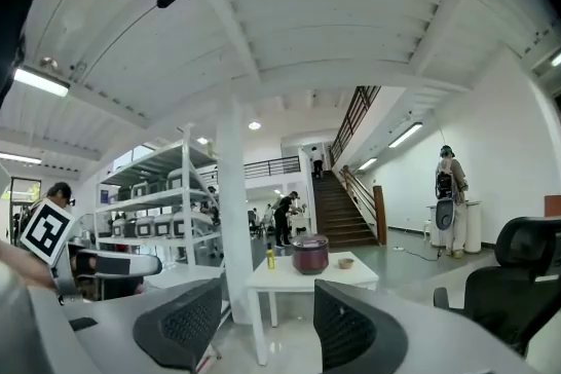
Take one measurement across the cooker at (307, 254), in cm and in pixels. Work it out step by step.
Real size ≈ 22.1 cm
Edges: (292, 254), (328, 254)
Size in the image = 328 - 292 = 36 px
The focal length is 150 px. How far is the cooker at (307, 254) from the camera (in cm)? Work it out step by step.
Distance from the camera = focal length × real size / size in the image = 150 × 22.1 / 36 = 92.1 cm
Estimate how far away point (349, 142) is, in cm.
399.2
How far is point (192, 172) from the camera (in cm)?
126.4
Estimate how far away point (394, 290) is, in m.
1.245
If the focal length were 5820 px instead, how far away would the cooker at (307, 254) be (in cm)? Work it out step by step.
Distance from the camera = focal length × real size / size in the image = 5820 × 22.1 / 36 = 3572.8 cm
